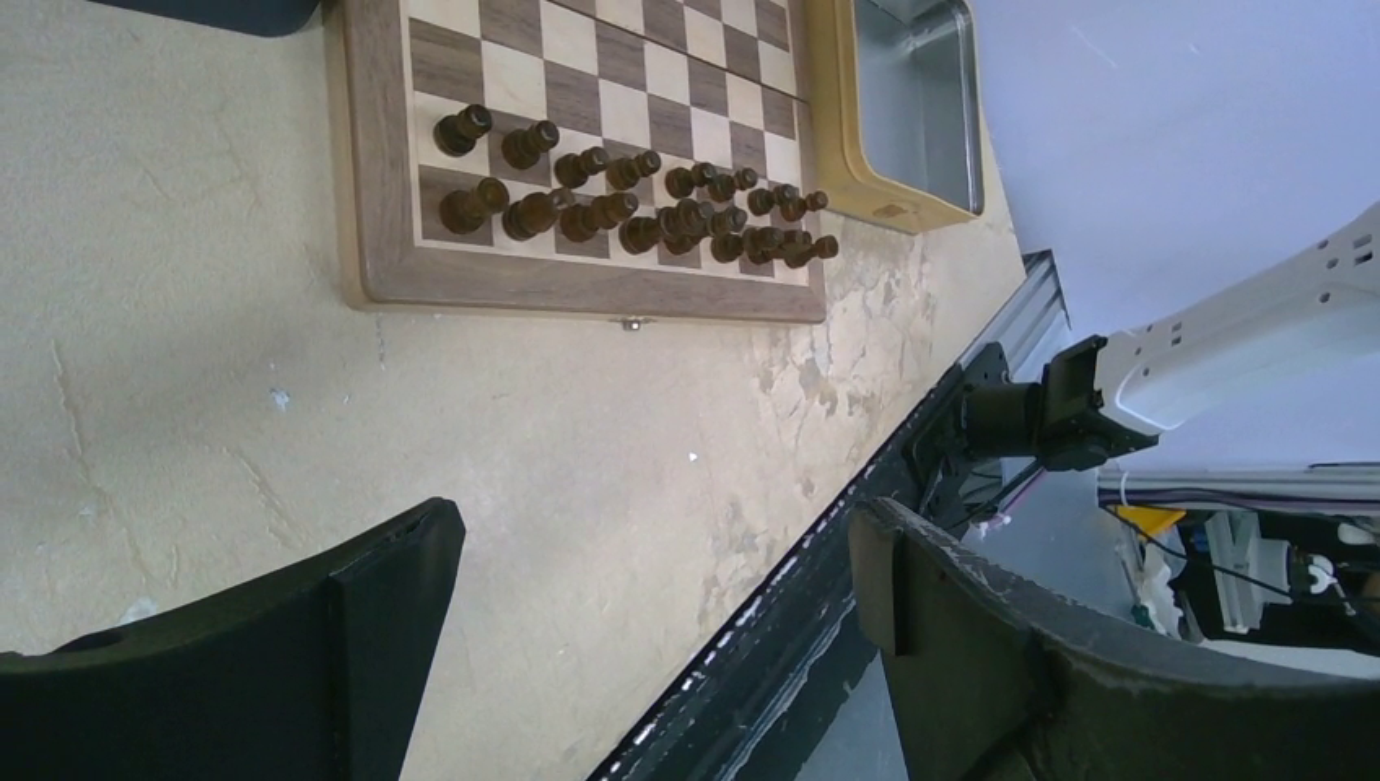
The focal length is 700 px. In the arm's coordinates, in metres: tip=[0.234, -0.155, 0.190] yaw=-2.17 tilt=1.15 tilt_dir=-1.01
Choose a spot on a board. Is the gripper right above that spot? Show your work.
Board: pixel (668, 77)
Where the gripper would land: (374, 509)
Error right in the image ≈ 0.120 m
Error up in the image ≈ 0.229 m
Image right, in the arm's axes = (cos(yaw), sin(yaw)) = (cos(-2.17), sin(-2.17)) = (-0.564, -0.826)
Image up, in the arm's axes = (-sin(yaw), cos(yaw)) = (0.826, -0.564)
Move = error right * image right + error up * image up = 0.120 * (-0.564, -0.826) + 0.229 * (0.826, -0.564) = (0.121, -0.228) m
New position = tip + move = (0.234, -0.155) + (0.121, -0.228) = (0.355, -0.383) m
Length of the move = sqrt(0.121^2 + (-0.228)^2) = 0.258 m
Lined up (within 0.02 m)? 0.258 >= 0.02, so no
